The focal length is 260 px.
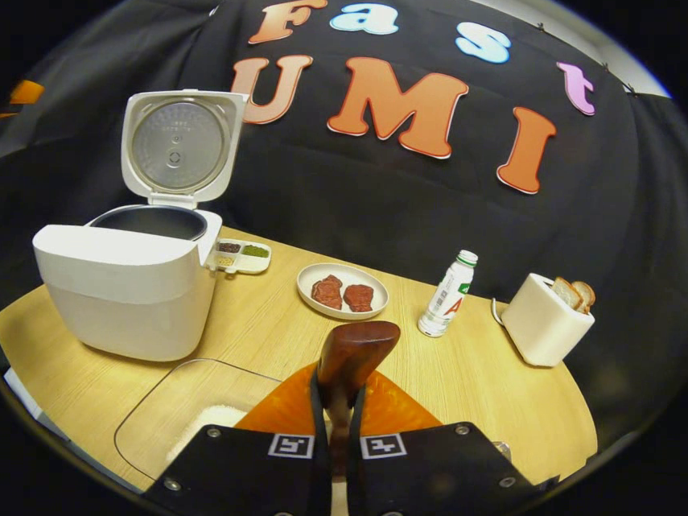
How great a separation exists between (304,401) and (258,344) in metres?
0.300

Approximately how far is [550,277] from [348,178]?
0.775 meters

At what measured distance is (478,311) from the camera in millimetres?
587

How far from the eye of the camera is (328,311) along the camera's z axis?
17.93 inches

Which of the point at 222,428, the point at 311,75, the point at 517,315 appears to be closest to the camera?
the point at 222,428

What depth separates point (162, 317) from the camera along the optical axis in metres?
0.217

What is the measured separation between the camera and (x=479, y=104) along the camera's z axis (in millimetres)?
531

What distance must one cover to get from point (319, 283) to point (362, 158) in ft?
1.346

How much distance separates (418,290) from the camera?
65.5 cm

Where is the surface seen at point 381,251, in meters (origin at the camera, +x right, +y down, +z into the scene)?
(0.115, -0.022, 0.775)

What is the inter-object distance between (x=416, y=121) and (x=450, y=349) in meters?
0.640

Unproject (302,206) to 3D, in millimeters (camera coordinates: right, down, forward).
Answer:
(-126, -179, 772)

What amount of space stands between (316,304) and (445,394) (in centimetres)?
28.5

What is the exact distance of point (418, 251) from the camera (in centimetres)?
75.0

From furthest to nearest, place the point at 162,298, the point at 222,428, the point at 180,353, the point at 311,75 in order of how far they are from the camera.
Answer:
the point at 311,75 > the point at 180,353 > the point at 162,298 > the point at 222,428

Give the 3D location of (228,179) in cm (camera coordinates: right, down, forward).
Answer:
(-19.8, -15.2, 39.2)

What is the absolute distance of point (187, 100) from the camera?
0.278m

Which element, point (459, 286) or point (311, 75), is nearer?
point (459, 286)

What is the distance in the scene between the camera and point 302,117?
2.144 ft

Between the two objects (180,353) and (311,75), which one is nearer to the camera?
(180,353)

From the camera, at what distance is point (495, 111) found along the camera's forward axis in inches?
20.81

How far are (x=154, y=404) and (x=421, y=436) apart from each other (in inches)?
12.04

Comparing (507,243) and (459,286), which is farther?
(507,243)
